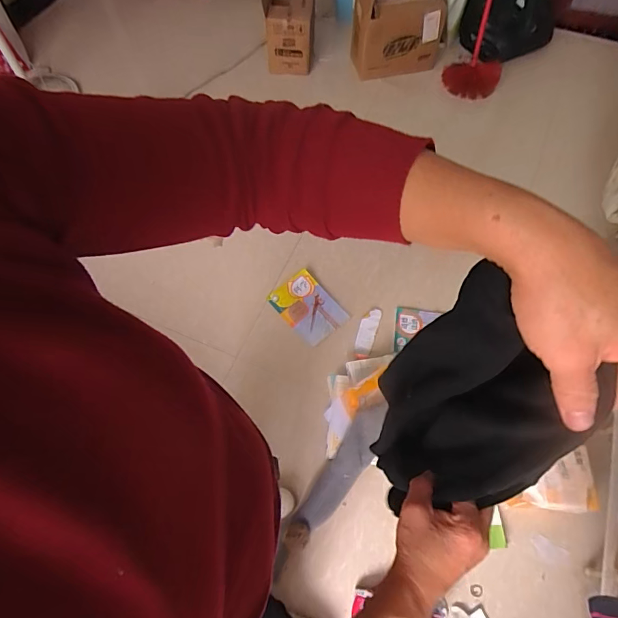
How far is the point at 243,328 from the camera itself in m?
1.547

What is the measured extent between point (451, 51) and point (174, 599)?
271.3 centimetres

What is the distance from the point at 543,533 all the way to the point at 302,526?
28.31 inches

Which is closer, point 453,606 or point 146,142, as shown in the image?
point 146,142

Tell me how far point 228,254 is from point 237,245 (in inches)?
2.01

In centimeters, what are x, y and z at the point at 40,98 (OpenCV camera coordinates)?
(-14.6, -11.5, 22.4)

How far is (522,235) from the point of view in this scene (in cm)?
21.0

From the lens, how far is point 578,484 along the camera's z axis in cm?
120.0

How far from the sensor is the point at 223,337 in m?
1.536

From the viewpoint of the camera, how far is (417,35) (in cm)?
208.5

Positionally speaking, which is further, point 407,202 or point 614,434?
point 614,434

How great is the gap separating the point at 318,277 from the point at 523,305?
4.545 feet

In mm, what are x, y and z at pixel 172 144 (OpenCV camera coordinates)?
(-90, -108, 270)

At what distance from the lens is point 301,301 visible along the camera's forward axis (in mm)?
1551

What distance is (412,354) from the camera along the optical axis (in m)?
0.455

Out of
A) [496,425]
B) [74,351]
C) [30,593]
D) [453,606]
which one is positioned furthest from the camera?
[453,606]

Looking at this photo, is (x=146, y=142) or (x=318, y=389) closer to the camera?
(x=146, y=142)

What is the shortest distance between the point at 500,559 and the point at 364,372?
65.3 centimetres

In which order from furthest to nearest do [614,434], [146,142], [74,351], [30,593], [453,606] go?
1. [614,434]
2. [453,606]
3. [146,142]
4. [74,351]
5. [30,593]

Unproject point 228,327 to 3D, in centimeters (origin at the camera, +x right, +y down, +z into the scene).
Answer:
(-30.4, 6.9, 155.6)

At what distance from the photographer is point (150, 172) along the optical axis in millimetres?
274

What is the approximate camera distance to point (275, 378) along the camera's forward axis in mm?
1449

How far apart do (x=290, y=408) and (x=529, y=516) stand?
794 millimetres
